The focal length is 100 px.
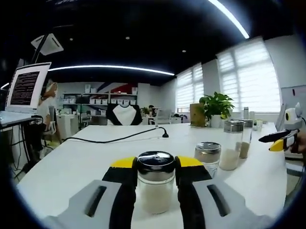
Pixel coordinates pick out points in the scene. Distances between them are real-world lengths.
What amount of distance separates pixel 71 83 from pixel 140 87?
3731mm

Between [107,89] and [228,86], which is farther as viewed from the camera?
[107,89]

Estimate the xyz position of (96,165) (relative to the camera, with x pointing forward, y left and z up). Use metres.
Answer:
(0.210, 0.147, -0.132)

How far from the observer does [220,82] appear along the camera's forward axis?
2.196 metres

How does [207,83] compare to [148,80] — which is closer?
[207,83]

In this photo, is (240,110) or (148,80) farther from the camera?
(148,80)

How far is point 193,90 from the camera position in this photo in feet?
10.872

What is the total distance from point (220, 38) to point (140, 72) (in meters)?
3.710

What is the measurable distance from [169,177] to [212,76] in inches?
121.67

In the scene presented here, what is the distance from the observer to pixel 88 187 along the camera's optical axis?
4.9 cm

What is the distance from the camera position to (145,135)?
0.610 metres

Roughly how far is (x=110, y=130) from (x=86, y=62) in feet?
11.463

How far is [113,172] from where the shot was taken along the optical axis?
7.2 centimetres

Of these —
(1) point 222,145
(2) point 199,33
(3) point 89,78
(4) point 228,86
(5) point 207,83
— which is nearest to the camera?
(1) point 222,145

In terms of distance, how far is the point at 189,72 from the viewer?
3.437 metres

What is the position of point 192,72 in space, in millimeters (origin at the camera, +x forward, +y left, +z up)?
(3343, -1428, 1528)

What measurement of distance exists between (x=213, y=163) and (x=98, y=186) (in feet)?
0.483

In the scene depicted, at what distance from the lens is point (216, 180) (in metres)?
0.051

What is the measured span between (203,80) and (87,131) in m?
3.184

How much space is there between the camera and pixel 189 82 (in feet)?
11.595

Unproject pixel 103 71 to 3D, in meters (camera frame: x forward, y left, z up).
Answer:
(3.964, 2.288, 1.934)

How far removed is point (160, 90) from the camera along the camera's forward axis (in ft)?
18.399

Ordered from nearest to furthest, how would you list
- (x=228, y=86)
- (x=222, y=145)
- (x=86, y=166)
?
(x=86, y=166) → (x=222, y=145) → (x=228, y=86)
